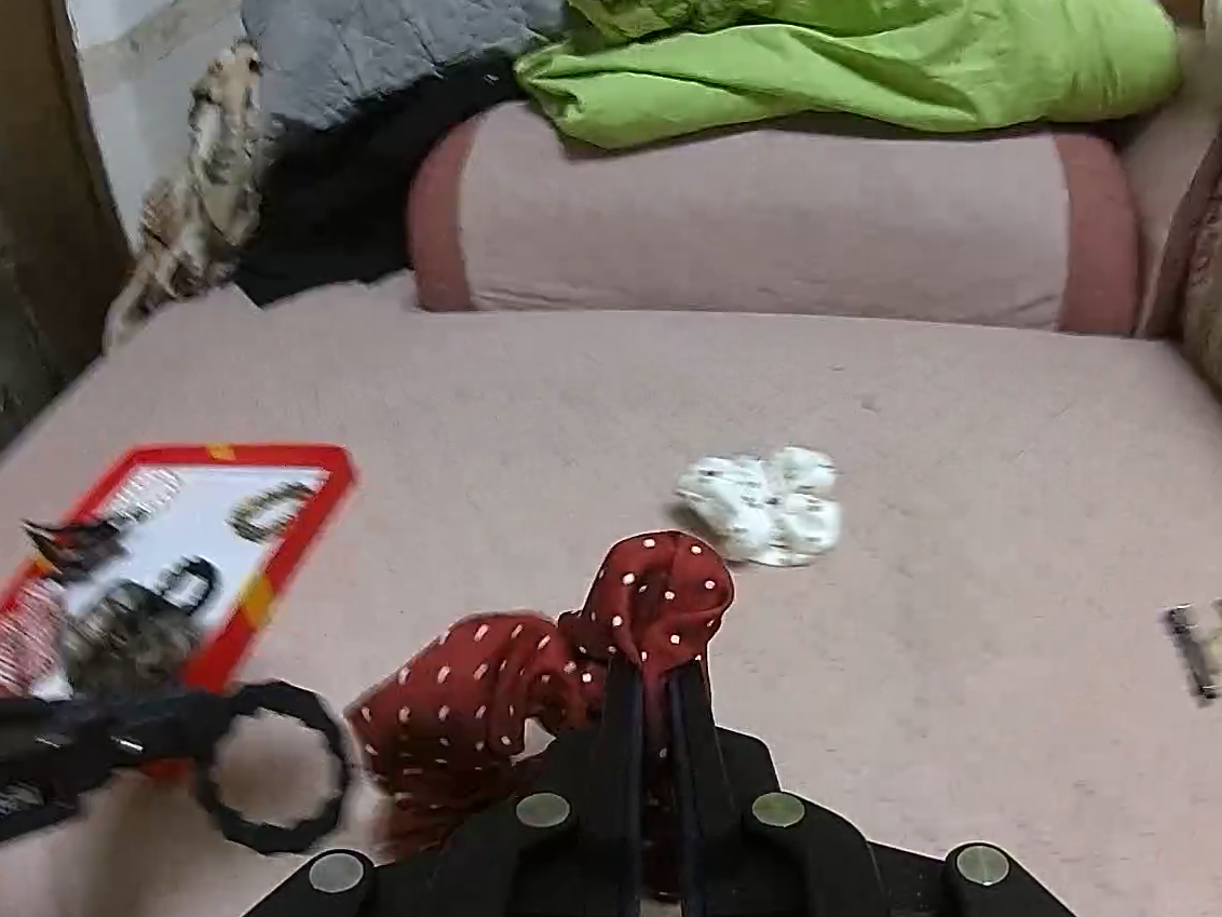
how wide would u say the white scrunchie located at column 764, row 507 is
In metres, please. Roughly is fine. 0.07
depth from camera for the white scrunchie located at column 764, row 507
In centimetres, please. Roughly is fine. 34
